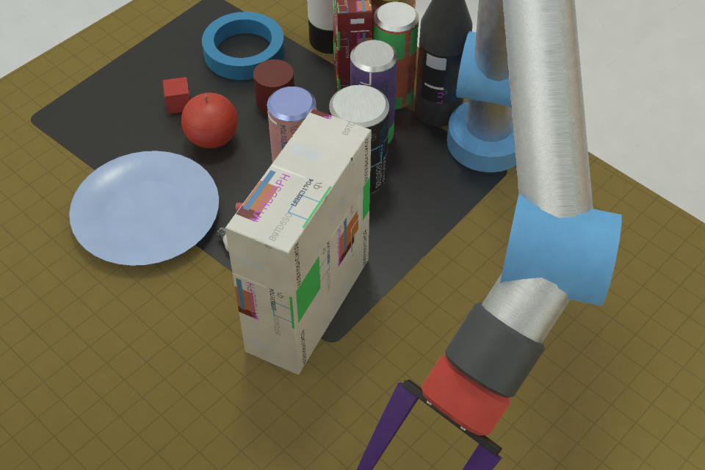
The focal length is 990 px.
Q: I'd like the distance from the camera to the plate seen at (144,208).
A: approximately 45.0 inches
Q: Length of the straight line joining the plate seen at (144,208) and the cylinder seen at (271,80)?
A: approximately 8.8 inches
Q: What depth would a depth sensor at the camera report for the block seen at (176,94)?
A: approximately 48.1 inches
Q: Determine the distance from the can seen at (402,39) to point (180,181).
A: approximately 12.2 inches
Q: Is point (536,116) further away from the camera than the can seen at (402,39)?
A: no
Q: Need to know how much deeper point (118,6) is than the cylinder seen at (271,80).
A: approximately 63.6 inches
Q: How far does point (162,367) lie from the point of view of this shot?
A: approximately 40.1 inches
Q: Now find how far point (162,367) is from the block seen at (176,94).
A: approximately 14.6 inches
